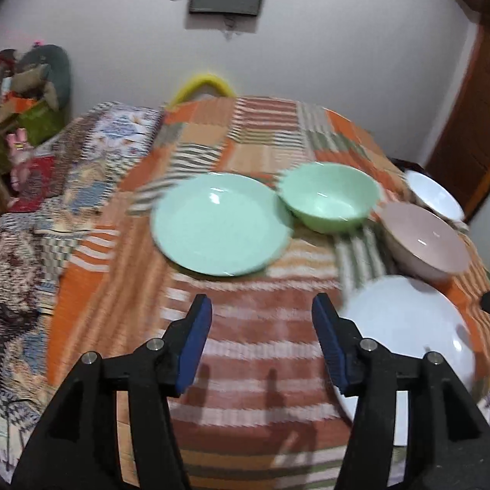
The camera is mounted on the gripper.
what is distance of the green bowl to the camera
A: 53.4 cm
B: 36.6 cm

B

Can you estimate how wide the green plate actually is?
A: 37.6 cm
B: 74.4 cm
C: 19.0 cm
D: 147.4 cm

C

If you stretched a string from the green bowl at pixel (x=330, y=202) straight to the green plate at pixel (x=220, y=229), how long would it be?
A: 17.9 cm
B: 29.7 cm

A

